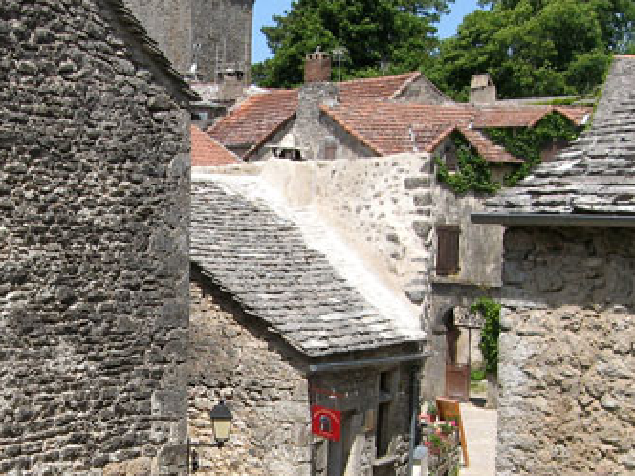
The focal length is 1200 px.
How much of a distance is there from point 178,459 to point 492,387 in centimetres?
1825

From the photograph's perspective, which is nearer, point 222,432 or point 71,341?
point 71,341

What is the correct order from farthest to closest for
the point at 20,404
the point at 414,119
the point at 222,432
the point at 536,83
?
the point at 536,83 > the point at 414,119 > the point at 222,432 > the point at 20,404

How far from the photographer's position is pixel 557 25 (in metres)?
55.3

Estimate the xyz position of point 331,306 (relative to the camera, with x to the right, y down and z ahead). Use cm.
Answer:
(21, 105, 1855)

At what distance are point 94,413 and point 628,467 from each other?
19.5 feet

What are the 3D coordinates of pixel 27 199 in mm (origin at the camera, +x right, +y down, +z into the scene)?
(-2965, -397, 12091)

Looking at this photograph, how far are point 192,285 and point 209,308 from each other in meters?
0.44

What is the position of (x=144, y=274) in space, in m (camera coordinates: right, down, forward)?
(-1.96, 0.41, 13.52)

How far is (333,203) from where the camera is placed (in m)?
21.2

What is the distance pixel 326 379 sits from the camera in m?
17.2

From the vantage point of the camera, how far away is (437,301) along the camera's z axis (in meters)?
29.9

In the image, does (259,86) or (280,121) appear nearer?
(280,121)

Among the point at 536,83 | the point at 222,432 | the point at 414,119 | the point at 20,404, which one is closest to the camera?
the point at 20,404

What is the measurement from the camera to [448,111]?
31.6 metres

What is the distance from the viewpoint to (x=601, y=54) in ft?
180

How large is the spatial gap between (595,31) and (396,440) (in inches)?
1571

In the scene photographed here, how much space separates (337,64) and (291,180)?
30.5 meters

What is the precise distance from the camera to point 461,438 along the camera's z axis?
2462 centimetres

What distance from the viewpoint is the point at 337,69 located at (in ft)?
171

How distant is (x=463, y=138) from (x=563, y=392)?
64.7ft

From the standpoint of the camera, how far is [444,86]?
5484cm

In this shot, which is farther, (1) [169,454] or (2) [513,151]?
(2) [513,151]
